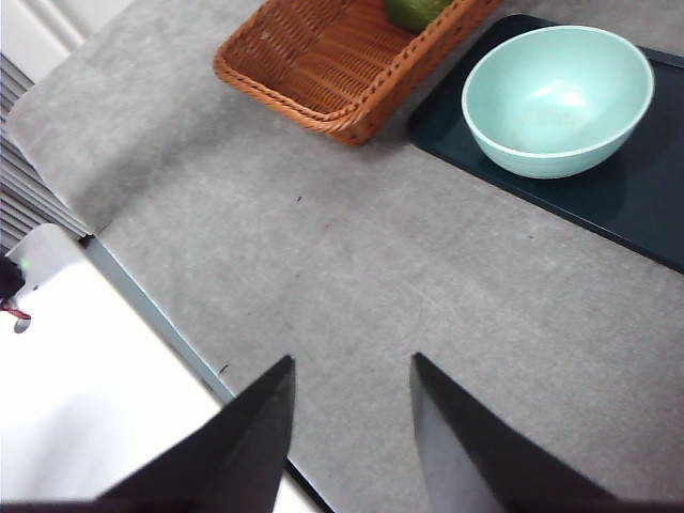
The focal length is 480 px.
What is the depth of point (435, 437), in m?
0.096
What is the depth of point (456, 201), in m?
0.380
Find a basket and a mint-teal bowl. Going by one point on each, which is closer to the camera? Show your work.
Basket: pixel (328, 63), depth ≈ 49.0 cm
Mint-teal bowl: pixel (552, 102), depth ≈ 37.8 cm
Depths: 37.8 < 49.0
Closer: mint-teal bowl
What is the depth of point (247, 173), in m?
0.463
